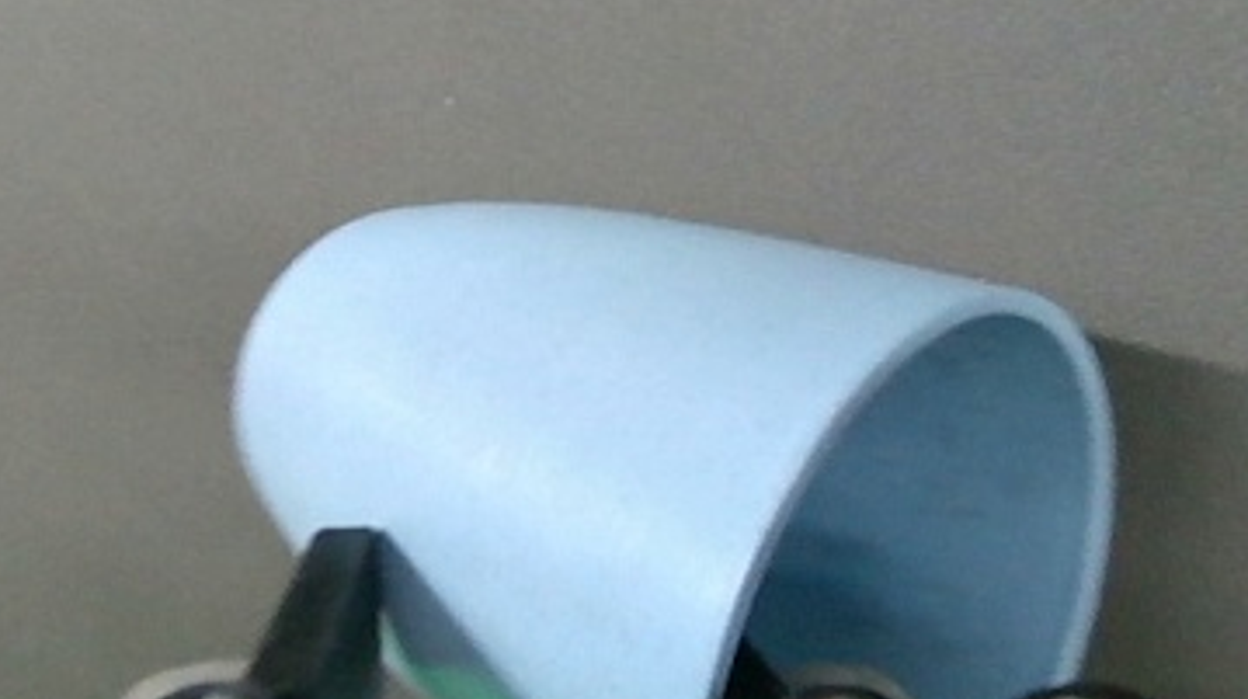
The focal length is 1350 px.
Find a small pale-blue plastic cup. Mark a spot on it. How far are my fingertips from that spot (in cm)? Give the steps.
Where the fingertips would meet: at (510, 663), depth ~ 16.4 cm
Small pale-blue plastic cup: at (641, 443), depth ~ 13.2 cm
Ahead = object depth - fingertip depth = 13.2 - 16.4 = -3.2 cm
Right of the fingertips ~ 1.5 cm
Down from the fingertips ~ -3.4 cm
Straight-line distance = sqrt(ahead**2 + right**2 + down**2) = sqrt((-3.2)**2 + 1.5**2 + (-3.4)**2) = 4.9 cm
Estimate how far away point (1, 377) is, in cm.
31.8
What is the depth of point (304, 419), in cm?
17.0
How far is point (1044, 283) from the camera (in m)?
0.185
